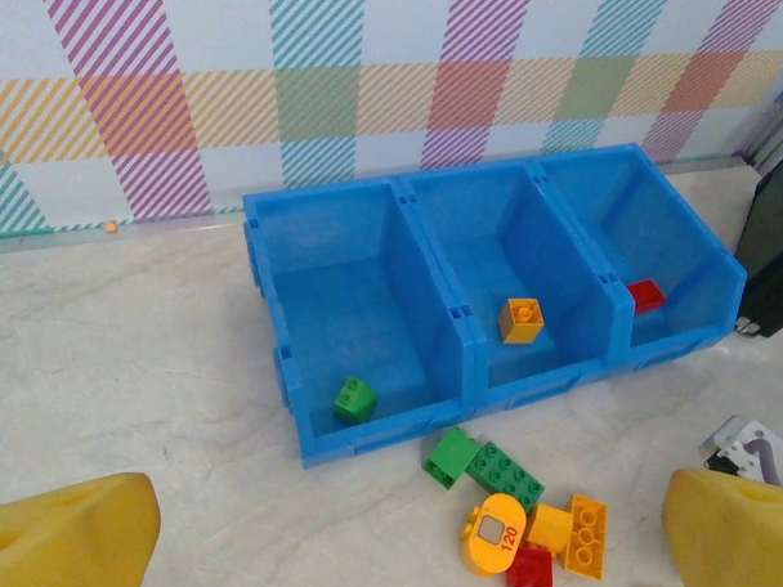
1. In standard image coordinates, is the x value of the orange lego at (519,319) greater than half the image width?
1: yes 2: no
1: yes
2. Treating the image as a 2D array with row 0 at the bottom, is the green brick at (447,461) in a higher-numbered row than the orange lego at (519,319)?
1: yes 2: no
2: no
